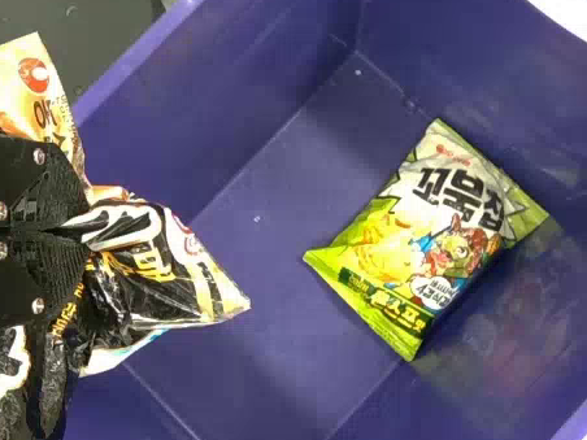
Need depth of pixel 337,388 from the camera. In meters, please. About 0.35 m.
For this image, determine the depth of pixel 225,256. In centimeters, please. About 36 cm.
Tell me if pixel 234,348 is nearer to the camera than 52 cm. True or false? True.
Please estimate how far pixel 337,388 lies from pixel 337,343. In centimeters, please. About 3 cm.
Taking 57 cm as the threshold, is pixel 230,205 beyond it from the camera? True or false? False.
